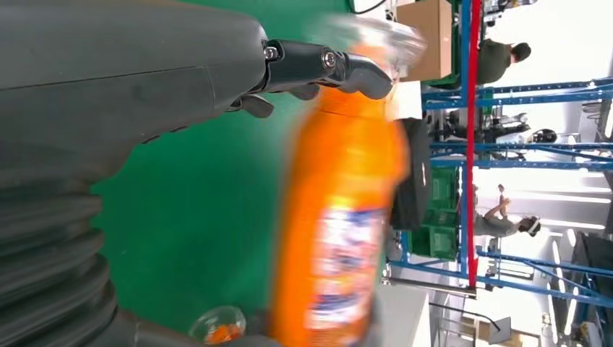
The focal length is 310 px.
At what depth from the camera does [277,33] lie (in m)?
0.423

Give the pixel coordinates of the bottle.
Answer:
(340,217)
